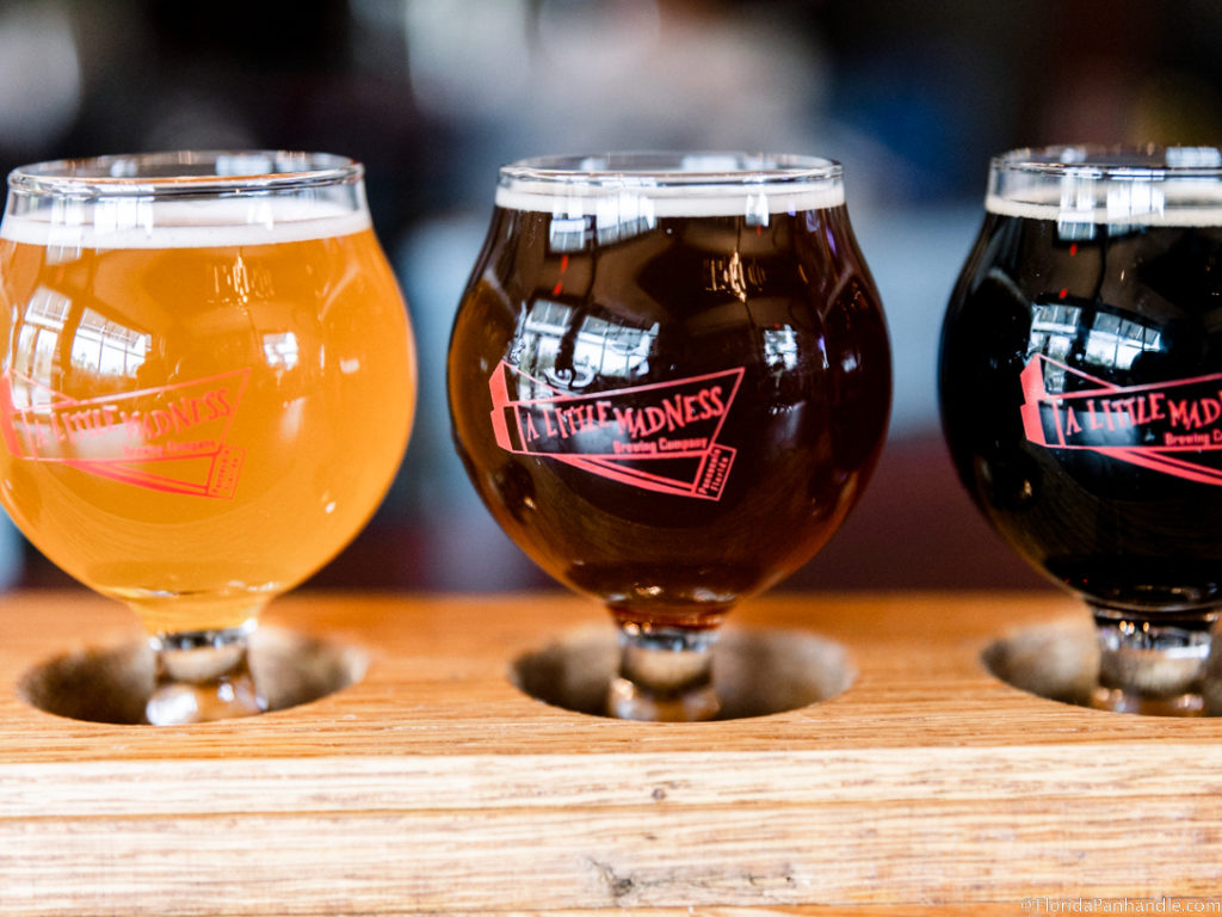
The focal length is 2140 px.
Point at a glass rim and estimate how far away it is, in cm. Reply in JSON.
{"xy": [184, 173], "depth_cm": 34.1}
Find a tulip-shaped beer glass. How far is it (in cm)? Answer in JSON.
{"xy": [668, 389], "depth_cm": 29.3}
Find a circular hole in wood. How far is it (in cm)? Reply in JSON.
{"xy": [135, 676], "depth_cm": 35.3}
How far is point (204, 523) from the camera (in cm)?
30.7
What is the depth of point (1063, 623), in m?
0.358
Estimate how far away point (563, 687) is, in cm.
35.1
